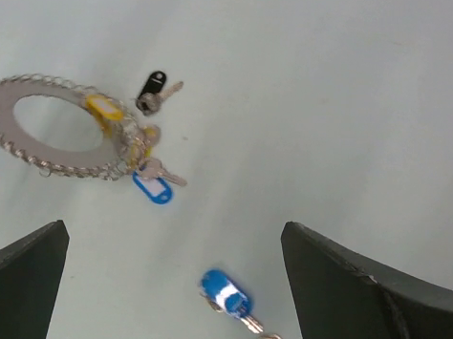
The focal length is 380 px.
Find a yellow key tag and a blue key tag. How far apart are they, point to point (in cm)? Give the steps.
Yellow key tag: at (97, 103), depth: about 39.8 cm
Blue key tag: at (157, 189), depth: about 37.4 cm
Offset in the image plane: about 11.2 cm
Depth offset = 39.8 - 37.4 = 2.4 cm
Distance = sqrt(offset in the image plane^2 + depth offset^2) = sqrt(11.2^2 + 2.4^2) = 11.5 cm
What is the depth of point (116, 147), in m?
0.395
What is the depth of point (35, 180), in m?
0.438
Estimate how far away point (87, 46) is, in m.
0.472
